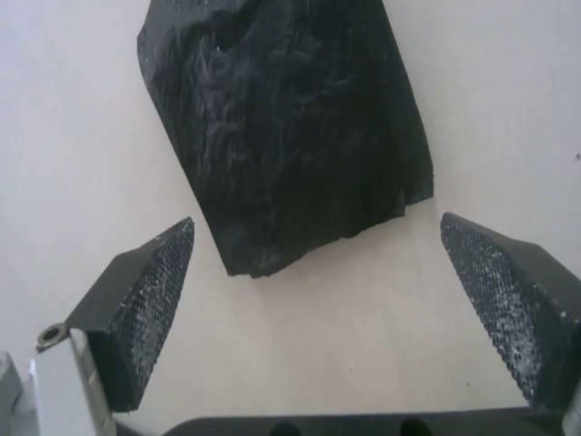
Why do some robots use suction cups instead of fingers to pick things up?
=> Suction cups can lift smooth, flat items such as boxes or glass sheets from one side without having to grip around them.
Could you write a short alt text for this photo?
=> A robot gripper's two dark, textured fingers reach toward a wrinkled piece of black plastic on a pale surface.
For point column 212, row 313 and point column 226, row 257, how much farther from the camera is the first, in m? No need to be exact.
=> My estimate is 0.14 m.
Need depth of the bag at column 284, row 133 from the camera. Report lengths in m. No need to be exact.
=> Roughly 0.37 m from the viewpoint.
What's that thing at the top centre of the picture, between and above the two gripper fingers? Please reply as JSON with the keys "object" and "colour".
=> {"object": "crinkled sheet of plastic, like a bag", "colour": "black"}
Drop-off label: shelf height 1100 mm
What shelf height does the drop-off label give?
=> The label gives a shelf height of 1100 mm.
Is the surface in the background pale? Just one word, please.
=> Yes
